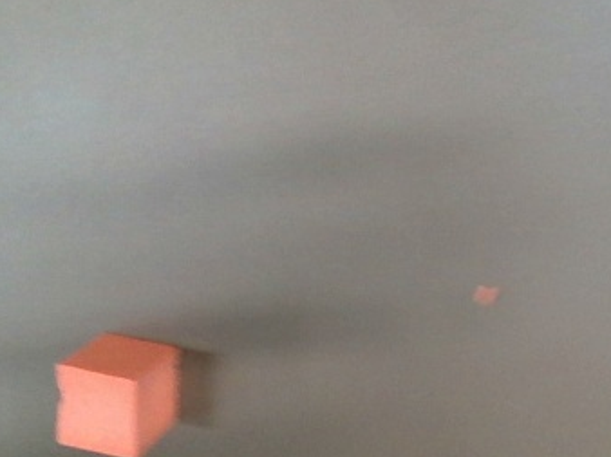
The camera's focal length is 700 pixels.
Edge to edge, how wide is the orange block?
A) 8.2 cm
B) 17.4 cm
A)
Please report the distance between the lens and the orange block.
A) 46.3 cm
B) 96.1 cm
A)
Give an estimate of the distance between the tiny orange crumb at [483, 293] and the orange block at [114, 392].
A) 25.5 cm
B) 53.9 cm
A)
